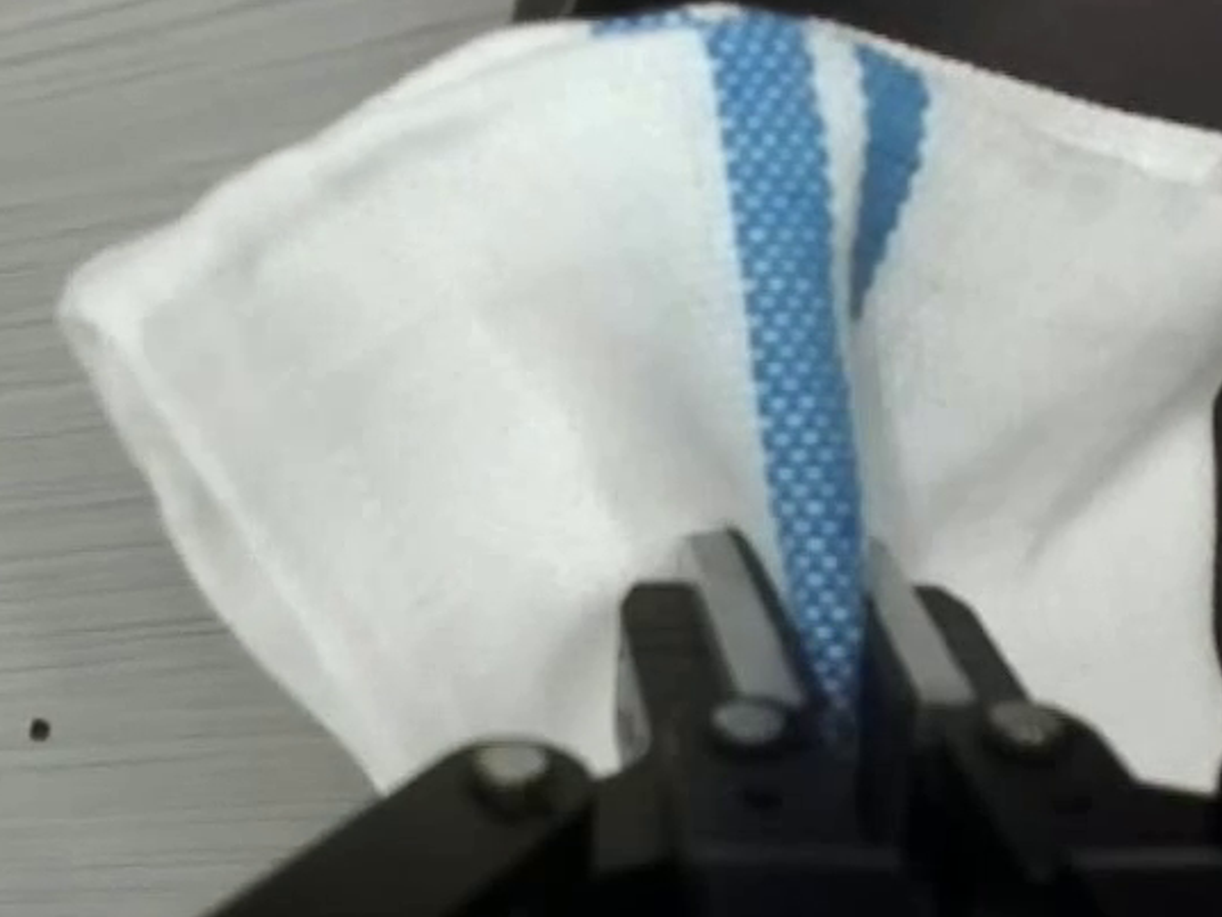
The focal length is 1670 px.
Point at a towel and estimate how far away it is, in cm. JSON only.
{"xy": [710, 265], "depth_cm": 15.5}
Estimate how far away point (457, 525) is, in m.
0.170
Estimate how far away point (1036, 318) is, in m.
0.174
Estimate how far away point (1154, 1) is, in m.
0.205
